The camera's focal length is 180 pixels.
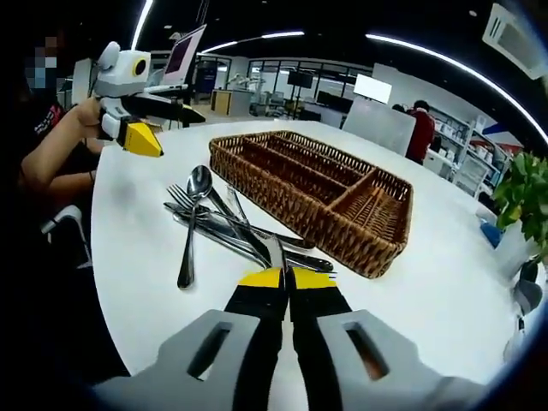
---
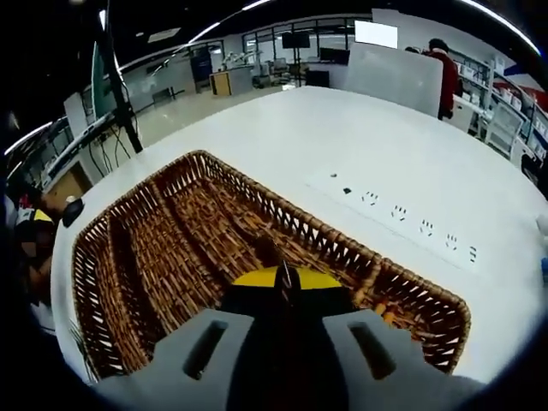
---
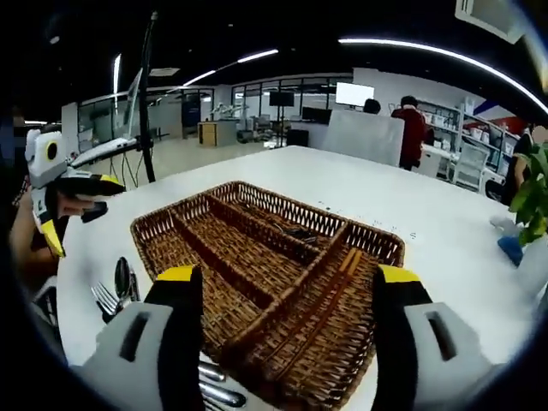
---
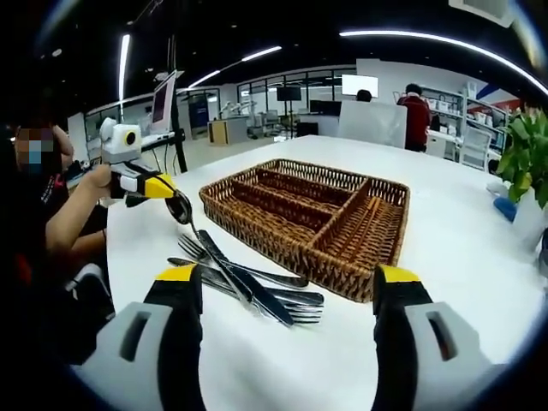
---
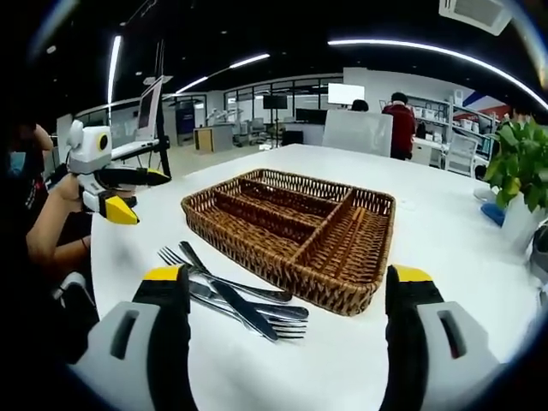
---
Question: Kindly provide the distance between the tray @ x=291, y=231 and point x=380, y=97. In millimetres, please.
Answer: 4362mm.

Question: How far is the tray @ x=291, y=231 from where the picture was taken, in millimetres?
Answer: 274mm.

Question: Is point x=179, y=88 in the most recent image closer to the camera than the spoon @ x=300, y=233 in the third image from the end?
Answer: No.

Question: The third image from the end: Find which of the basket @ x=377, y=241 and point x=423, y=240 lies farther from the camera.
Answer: Point x=423, y=240.

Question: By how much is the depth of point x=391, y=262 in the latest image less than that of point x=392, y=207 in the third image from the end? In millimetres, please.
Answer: 207mm.

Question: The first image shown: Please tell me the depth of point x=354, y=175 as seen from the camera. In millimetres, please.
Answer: 327mm.

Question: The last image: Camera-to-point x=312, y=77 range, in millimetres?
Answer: 4223mm.

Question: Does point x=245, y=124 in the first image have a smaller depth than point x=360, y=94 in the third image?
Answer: Yes.

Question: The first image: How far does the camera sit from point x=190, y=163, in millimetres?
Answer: 343mm.

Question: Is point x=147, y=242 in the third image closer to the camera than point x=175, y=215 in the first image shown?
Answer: No.

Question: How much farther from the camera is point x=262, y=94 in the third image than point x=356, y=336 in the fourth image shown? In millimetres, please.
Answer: 5181mm.

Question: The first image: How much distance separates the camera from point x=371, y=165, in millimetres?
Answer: 372mm.

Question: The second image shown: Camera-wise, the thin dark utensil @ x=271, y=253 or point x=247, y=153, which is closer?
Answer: The thin dark utensil @ x=271, y=253.

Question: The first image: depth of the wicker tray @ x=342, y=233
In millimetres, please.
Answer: 185mm.

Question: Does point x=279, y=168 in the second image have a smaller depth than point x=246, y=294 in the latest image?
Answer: No.

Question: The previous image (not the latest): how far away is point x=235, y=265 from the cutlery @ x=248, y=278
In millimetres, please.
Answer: 33mm.

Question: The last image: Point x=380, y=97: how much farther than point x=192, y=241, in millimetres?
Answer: 3021mm.

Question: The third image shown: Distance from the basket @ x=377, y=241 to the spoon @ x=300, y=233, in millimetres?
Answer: 129mm.

